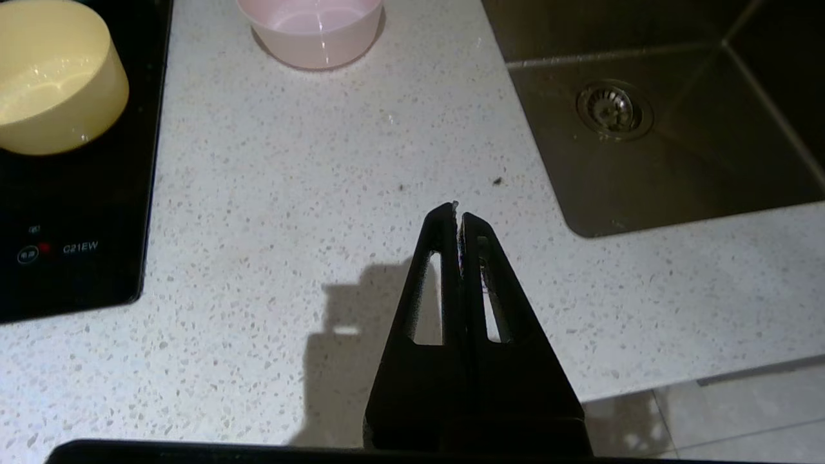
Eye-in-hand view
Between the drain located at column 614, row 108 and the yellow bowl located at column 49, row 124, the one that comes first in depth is the yellow bowl.
